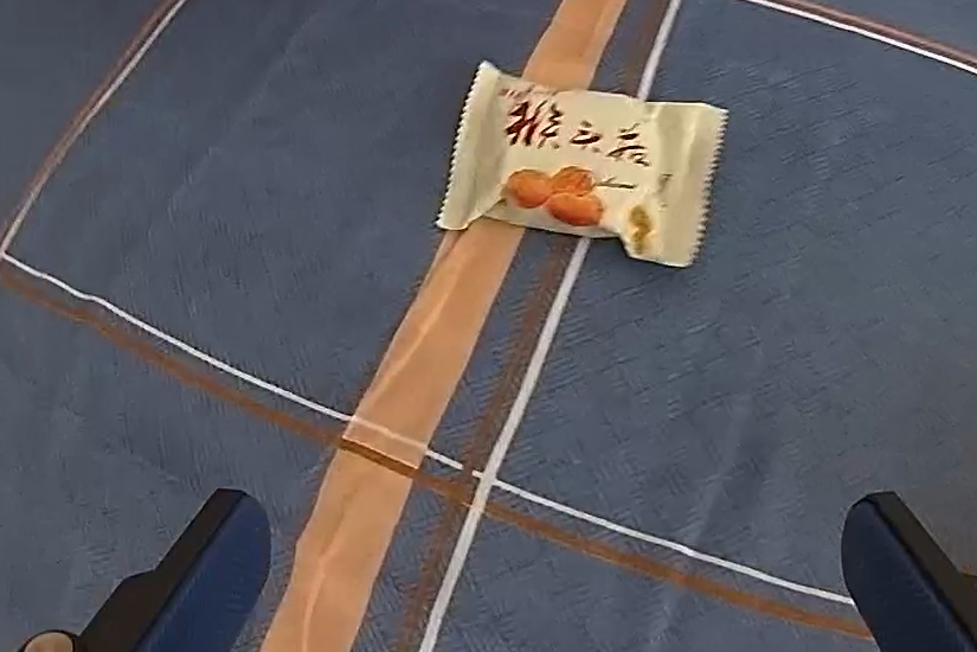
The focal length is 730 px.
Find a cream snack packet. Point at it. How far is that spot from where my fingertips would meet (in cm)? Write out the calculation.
Where the fingertips would meet: at (549, 487), depth ~ 13.1 cm
Cream snack packet: at (584, 164), depth ~ 23.2 cm
Ahead = object depth - fingertip depth = 23.2 - 13.1 = 10.1 cm
Right of the fingertips ~ 1.1 cm
Down from the fingertips ~ -7.8 cm
Distance = sqrt(ahead**2 + right**2 + down**2) = sqrt(10.1**2 + 1.1**2 + (-7.8)**2) = 12.8 cm
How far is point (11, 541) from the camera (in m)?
0.195
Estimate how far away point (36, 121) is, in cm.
28.3
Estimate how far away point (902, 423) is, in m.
0.207
